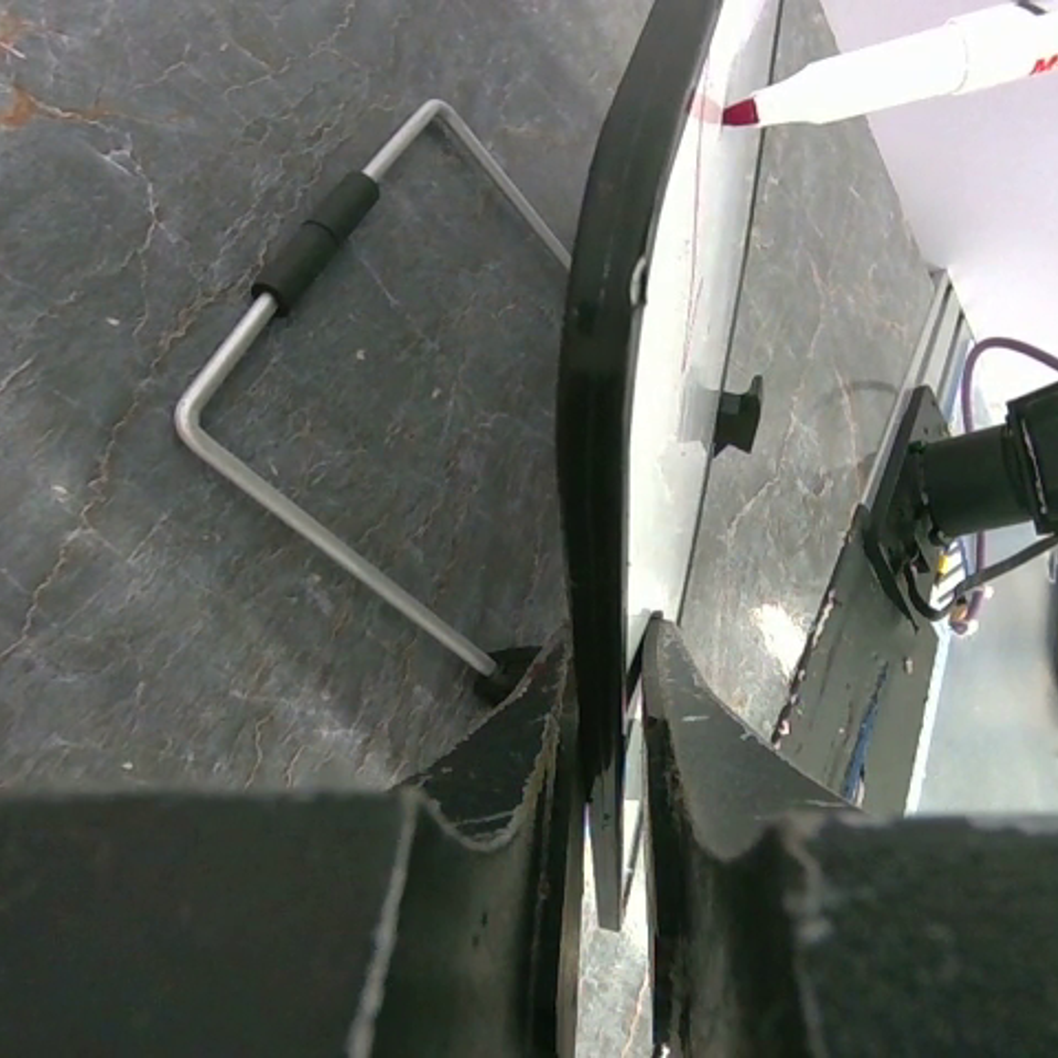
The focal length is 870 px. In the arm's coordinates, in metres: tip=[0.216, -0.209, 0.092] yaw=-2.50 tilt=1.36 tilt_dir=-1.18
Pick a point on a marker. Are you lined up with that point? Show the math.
Marker: at (997, 45)
Where the gripper would land if it went straight down: (330, 706)
Offset right in the picture ≈ -0.010 m, after correcting for the viewing angle (in raw pixels, the point is right of the landing spot)
Offset up in the picture ≈ 0.070 m
Picture right, in the arm's axes = (cos(yaw), sin(yaw)) = (cos(-2.50), sin(-2.50)) = (-0.801, -0.598)
Picture up, in the arm's axes = (-sin(yaw), cos(yaw)) = (0.598, -0.801)
Move = offset right × picture right + offset up × picture up = -0.010 × (-0.801, -0.598) + 0.070 × (0.598, -0.801) = (0.050, -0.050) m
Target = tip + move = (0.216, -0.209) + (0.050, -0.050) = (0.266, -0.259) m
Length of the move = √(0.050² + (-0.050)²) = 0.071 m
Lined up (within 0.02 m)? 0.071 ≥ 0.02, so no
